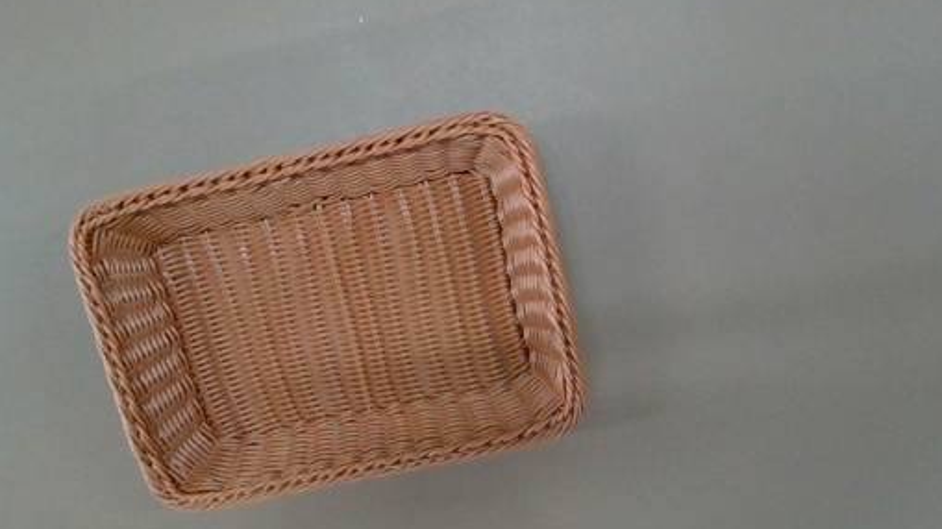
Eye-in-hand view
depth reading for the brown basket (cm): 58.1
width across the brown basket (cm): 24.3
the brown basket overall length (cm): 34.3
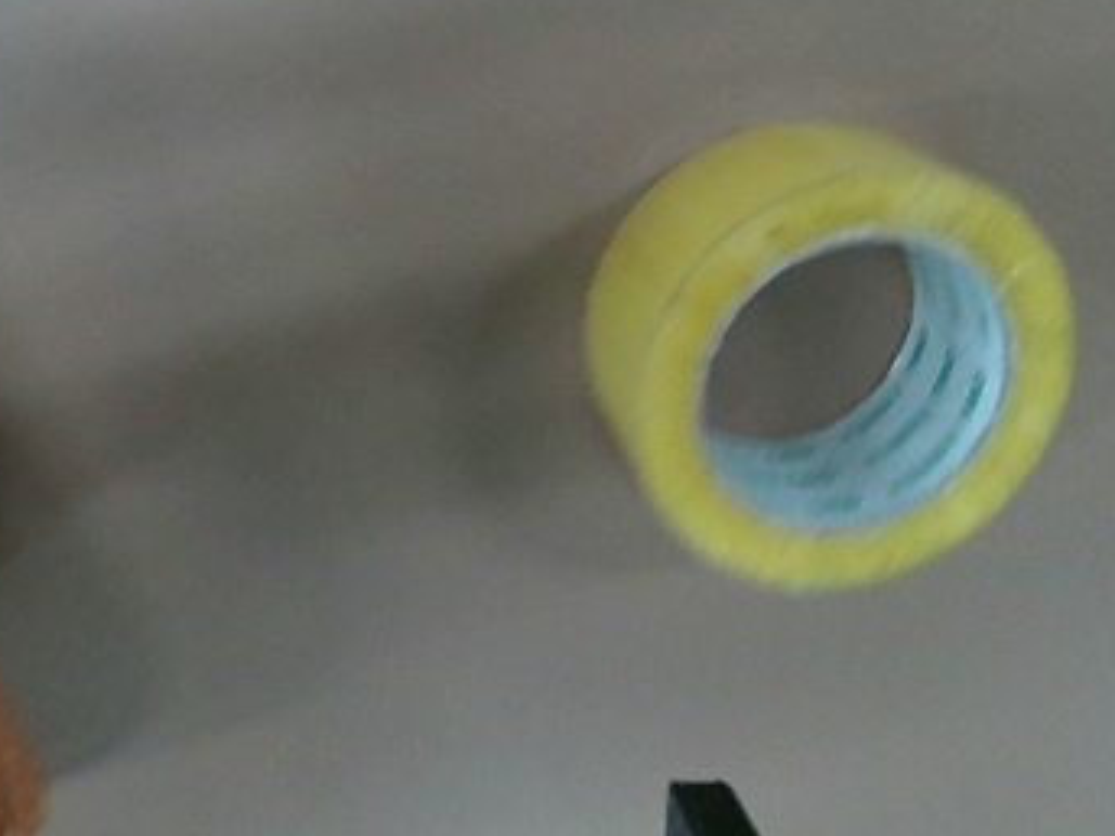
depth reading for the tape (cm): 33.7
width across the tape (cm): 12.2
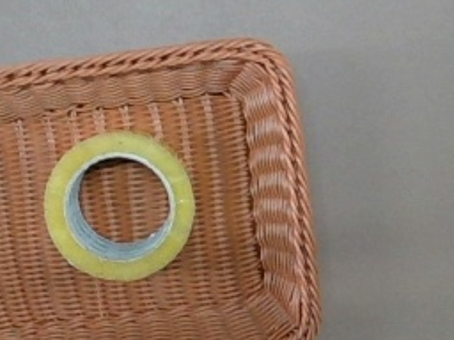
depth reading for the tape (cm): 52.3
